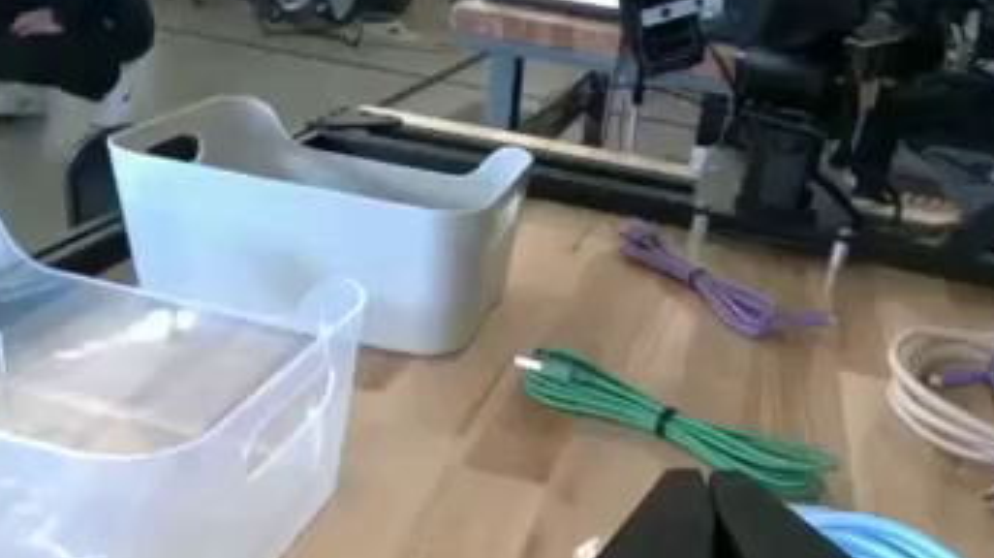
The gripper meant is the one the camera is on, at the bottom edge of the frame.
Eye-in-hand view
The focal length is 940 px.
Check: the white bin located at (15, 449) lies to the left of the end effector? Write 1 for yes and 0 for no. 1
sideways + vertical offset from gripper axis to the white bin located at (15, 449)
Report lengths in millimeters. 166 left and 45 down
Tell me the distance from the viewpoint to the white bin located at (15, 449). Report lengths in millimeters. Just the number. 237
